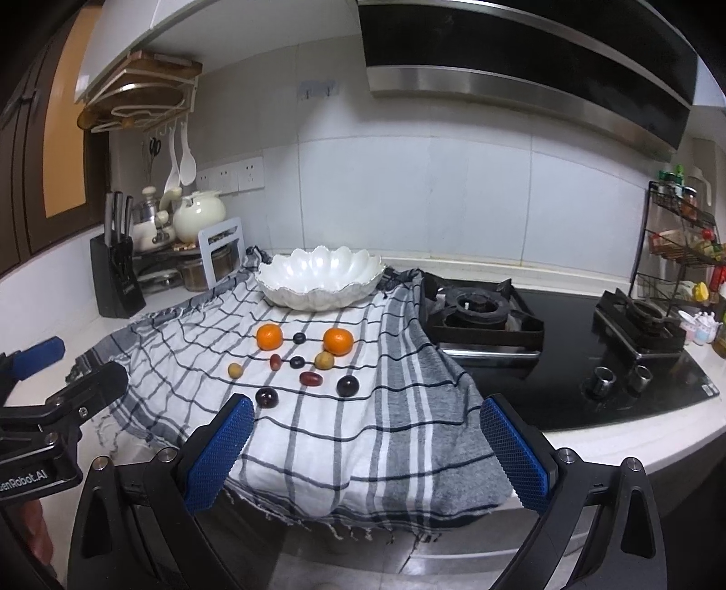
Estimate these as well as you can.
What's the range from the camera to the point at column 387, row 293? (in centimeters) 61.8cm
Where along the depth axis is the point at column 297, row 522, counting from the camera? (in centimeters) 29.4cm
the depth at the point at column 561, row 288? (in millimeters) 648mm
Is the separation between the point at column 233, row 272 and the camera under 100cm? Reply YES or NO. YES
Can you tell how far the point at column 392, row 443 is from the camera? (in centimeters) 27.2cm
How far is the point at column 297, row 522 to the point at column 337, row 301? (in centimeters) 37.8cm
